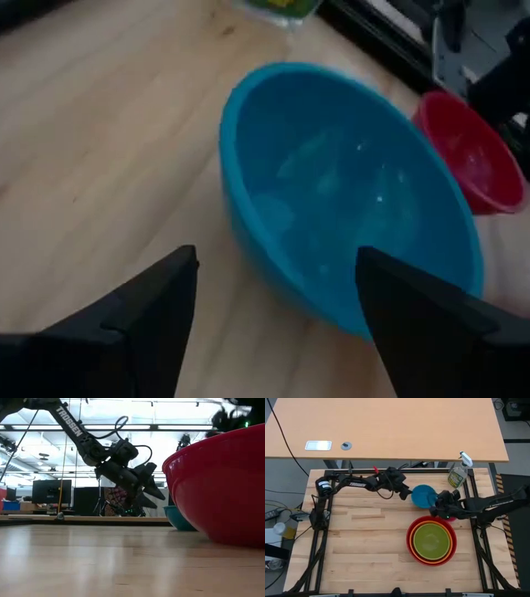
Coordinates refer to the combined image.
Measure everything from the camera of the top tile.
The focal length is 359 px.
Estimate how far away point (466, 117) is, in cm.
31.3
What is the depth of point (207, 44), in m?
0.258
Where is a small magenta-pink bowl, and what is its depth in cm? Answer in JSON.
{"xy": [470, 155], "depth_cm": 31.3}
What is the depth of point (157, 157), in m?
0.193
